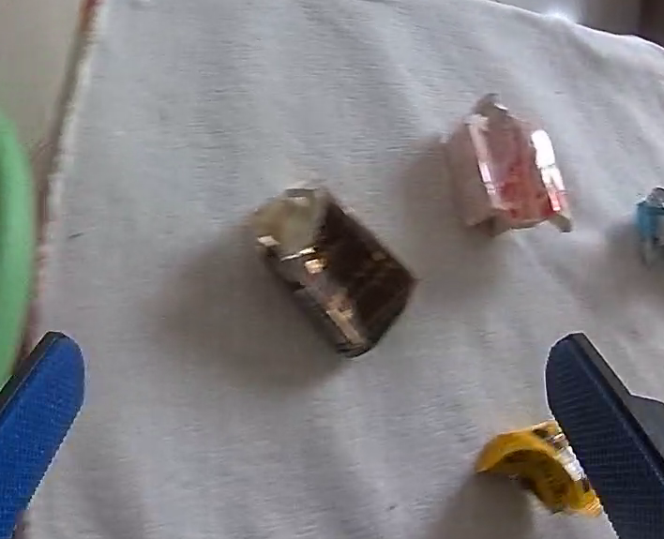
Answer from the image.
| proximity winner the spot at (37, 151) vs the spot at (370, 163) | The spot at (370, 163) |
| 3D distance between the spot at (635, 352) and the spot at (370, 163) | 21.8cm |
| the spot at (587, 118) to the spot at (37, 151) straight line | 59.3cm |
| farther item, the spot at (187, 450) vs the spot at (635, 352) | The spot at (635, 352) |
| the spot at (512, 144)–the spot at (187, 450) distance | 25.0cm |
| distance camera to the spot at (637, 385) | 34.0cm |
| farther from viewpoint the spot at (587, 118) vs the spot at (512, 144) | The spot at (587, 118) |
